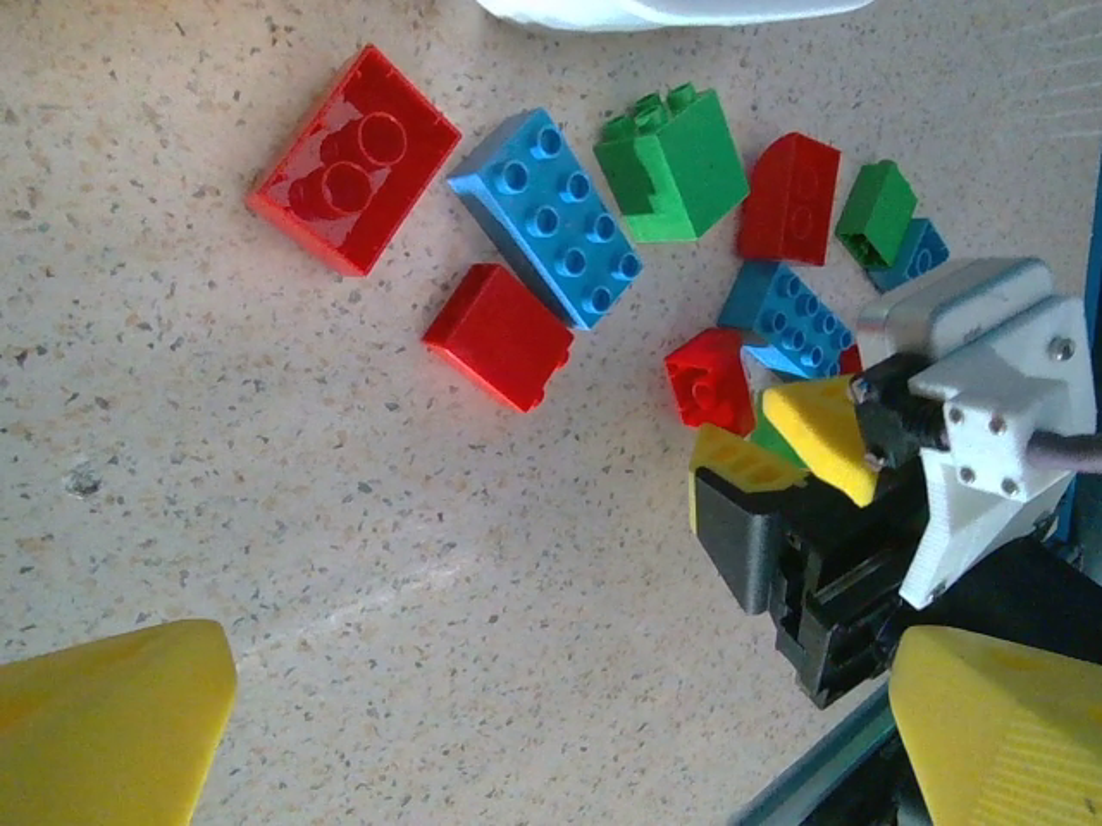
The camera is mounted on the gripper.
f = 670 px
If a cursor that belongs on the red slab-like brick at x=372, y=145 sat on the green lego at x=873, y=222 instead, which way would it be off, right or left?
A. right
B. left
A

To get the green lego at x=873, y=222 out of the picture by the shortest sideways route, do I slide it right or left?
A. left
B. right
B

Which statement about distance from the camera is true: the green lego at x=873, y=222 is nearer or the red slab-like brick at x=372, y=145 is nearer?
A. the red slab-like brick is nearer
B. the green lego is nearer
A

